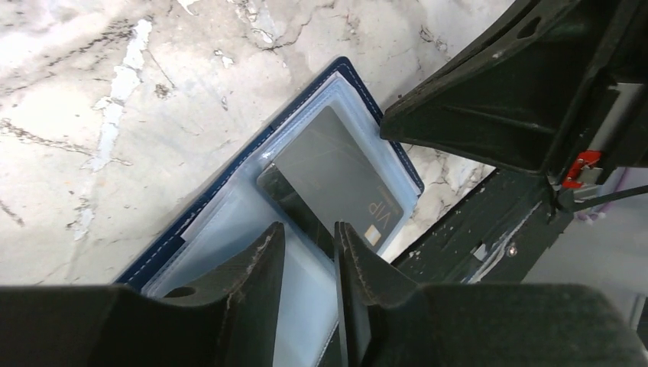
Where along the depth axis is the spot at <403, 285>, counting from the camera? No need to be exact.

approximately 78 millimeters

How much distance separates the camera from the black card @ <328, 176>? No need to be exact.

approximately 174 millimeters

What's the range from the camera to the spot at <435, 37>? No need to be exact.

approximately 219 millimeters

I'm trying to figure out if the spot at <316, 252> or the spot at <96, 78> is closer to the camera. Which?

the spot at <96, 78>

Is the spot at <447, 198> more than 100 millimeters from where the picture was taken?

yes

